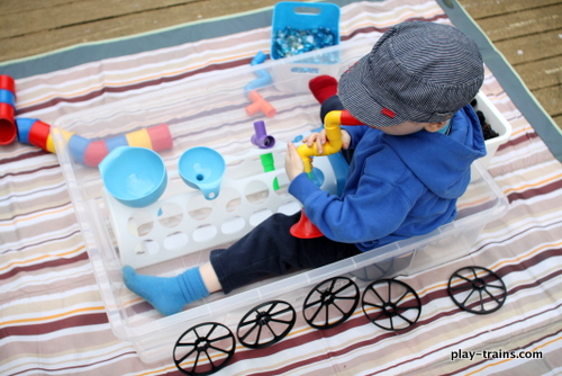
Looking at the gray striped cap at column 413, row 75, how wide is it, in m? 0.143 m
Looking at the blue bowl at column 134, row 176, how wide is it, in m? 0.130 m
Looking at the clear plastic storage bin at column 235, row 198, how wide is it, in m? 0.498 m
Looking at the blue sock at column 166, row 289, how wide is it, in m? 0.070 m
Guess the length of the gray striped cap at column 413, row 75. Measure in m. 0.205 m
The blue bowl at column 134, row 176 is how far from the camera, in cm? 138.1 cm
